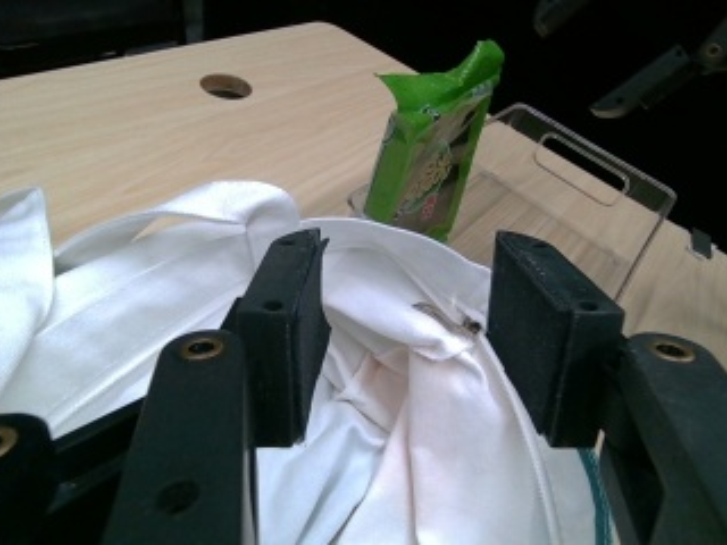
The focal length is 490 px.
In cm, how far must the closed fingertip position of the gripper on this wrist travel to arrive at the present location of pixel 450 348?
12.8

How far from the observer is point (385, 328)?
239mm

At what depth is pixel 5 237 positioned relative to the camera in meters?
0.204

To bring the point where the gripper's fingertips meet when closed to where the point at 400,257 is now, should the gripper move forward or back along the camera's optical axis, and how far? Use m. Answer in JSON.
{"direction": "forward", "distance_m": 0.124}

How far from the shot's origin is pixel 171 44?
1074 mm

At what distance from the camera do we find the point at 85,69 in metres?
0.441

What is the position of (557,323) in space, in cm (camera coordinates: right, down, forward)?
(3.2, 0.8, 7.9)

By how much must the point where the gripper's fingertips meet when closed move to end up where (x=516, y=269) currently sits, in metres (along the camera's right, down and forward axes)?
(0.017, -0.003, -0.016)

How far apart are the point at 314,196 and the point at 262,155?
0.063 m

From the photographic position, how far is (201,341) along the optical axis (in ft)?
0.251

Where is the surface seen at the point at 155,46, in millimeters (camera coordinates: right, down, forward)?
(-437, -476, 1041)

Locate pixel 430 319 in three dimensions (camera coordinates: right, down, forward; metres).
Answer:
(0.033, 0.023, 0.241)

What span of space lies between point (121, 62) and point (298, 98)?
0.546ft

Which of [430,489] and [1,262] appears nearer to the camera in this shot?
[1,262]

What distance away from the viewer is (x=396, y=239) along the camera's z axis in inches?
8.88

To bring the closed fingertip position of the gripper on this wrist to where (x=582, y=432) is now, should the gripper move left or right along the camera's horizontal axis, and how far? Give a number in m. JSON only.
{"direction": "right", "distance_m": 0.025}

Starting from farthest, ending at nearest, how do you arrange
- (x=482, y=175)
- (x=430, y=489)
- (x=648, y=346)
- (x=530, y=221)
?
1. (x=482, y=175)
2. (x=530, y=221)
3. (x=430, y=489)
4. (x=648, y=346)

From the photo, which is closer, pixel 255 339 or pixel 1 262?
pixel 255 339

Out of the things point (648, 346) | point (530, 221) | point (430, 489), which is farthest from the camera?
point (530, 221)

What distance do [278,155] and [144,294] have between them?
9.97 inches

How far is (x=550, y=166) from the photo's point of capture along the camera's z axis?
0.539 m

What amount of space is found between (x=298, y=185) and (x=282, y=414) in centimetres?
33.8

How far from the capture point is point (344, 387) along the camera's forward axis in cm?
26.4

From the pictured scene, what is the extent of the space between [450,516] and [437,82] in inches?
8.51

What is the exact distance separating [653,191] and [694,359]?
0.405 m

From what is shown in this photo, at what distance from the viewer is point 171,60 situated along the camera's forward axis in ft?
1.604

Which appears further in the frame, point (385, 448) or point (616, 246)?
point (616, 246)
